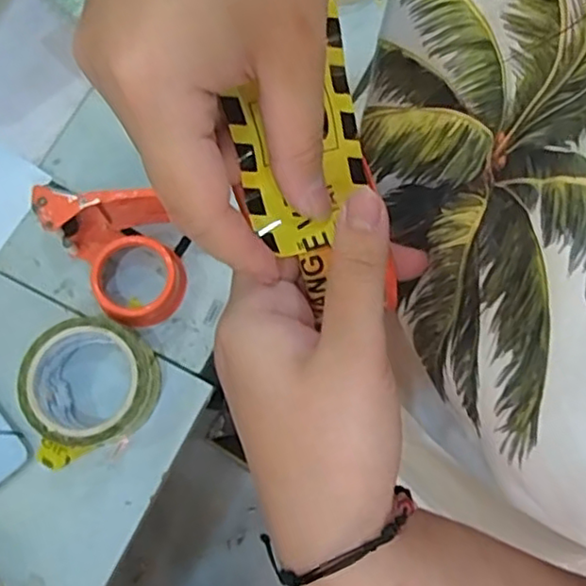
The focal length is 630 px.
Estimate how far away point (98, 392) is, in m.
0.494
